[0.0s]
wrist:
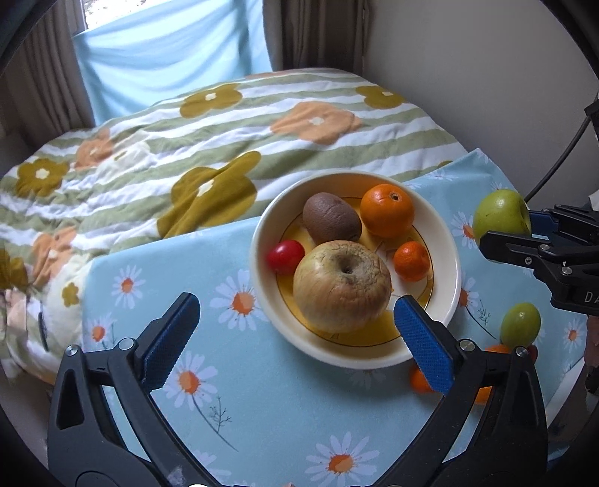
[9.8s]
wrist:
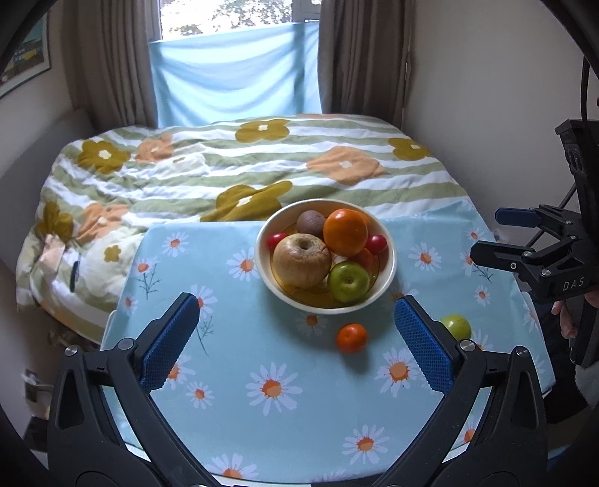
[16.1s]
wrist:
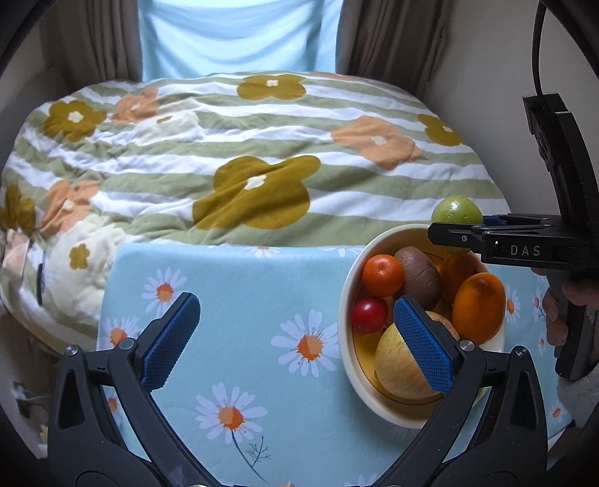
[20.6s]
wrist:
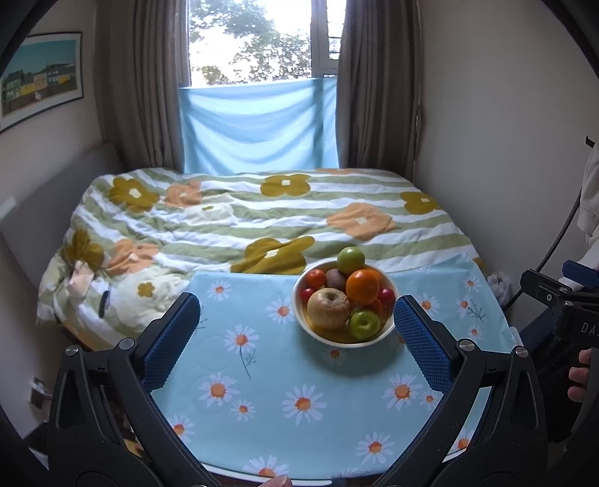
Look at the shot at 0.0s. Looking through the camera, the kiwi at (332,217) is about 204 millimetres away.
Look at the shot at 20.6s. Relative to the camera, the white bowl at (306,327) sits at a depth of 344 millimetres.
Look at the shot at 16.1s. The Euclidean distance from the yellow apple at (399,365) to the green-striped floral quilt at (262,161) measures 526 millimetres.
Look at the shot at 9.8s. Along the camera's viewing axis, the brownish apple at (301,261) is 258 millimetres out.
